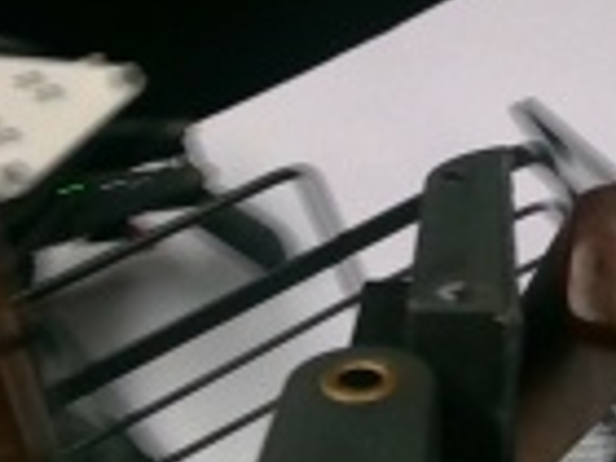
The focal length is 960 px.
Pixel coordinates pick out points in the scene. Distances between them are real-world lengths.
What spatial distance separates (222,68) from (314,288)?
2.186ft

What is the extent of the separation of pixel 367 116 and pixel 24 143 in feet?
0.615

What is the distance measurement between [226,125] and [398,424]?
0.422 m

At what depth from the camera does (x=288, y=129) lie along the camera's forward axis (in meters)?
0.460

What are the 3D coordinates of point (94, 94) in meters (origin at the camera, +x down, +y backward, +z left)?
(-0.042, -0.308, 0.064)

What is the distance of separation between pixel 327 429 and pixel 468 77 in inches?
15.59

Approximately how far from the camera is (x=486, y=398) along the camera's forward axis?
7.4 cm

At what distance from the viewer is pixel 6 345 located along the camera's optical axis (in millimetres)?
176

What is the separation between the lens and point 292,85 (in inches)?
19.24

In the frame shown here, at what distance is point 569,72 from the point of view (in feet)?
1.385

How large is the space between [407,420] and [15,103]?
10.35 inches

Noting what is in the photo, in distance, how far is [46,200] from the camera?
1.168 ft

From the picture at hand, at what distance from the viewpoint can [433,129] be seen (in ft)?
1.396

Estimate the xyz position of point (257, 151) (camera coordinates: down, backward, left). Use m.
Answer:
(-0.037, -0.455, 0.022)

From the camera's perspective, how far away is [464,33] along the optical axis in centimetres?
47.2

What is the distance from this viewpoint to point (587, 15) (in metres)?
0.449

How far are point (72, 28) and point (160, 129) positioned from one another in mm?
603

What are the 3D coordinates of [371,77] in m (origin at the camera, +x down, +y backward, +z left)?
(-0.076, -0.470, -0.032)
